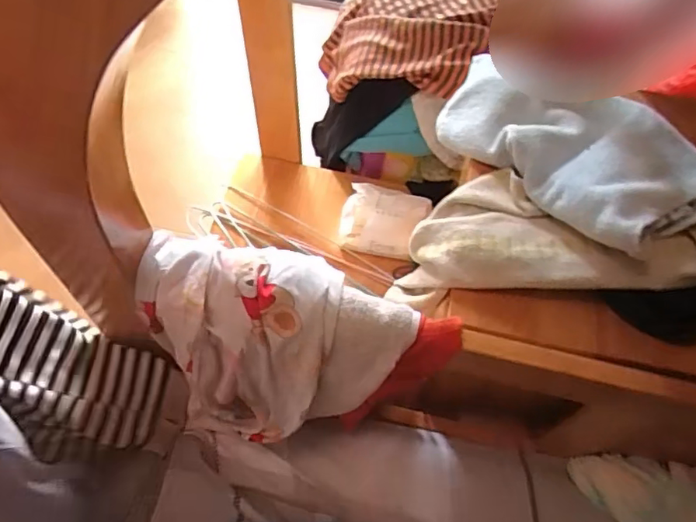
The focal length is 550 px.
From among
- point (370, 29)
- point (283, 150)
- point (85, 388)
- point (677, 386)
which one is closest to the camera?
point (677, 386)

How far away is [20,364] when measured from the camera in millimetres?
557

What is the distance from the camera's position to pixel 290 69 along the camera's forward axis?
816 millimetres

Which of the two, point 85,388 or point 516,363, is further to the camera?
point 85,388

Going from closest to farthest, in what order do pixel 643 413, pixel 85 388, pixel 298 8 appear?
pixel 643 413
pixel 85 388
pixel 298 8

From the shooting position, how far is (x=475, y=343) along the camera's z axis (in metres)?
0.49

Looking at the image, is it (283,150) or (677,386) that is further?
(283,150)

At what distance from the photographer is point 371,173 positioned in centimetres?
97.8

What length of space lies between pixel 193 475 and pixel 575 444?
44.3 cm

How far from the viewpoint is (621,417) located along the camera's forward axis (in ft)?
1.83

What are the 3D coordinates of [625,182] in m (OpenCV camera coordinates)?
(0.270, -0.076, 0.531)

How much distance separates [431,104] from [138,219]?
1.623 ft

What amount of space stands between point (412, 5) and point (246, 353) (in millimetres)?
627

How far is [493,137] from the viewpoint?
625mm

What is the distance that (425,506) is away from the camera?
621mm

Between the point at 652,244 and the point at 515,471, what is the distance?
0.31 metres

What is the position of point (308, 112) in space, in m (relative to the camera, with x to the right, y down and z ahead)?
(-0.135, -0.512, 1.885)

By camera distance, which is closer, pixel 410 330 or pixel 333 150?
pixel 410 330

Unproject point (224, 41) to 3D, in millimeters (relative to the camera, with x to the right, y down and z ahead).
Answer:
(-392, -698, 1742)

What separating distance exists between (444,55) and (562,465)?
57.4 centimetres

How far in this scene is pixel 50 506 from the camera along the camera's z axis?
1.865ft

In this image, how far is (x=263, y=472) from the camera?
0.62m

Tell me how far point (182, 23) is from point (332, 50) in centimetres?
90.9
